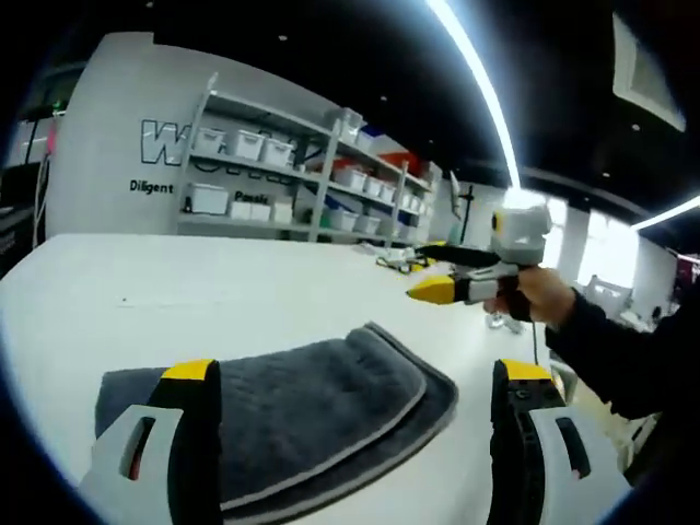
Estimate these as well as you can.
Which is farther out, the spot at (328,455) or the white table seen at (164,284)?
The white table seen at (164,284), I'd say.
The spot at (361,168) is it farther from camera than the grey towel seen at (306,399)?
Yes
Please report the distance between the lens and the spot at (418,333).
It's about 0.454 metres away.
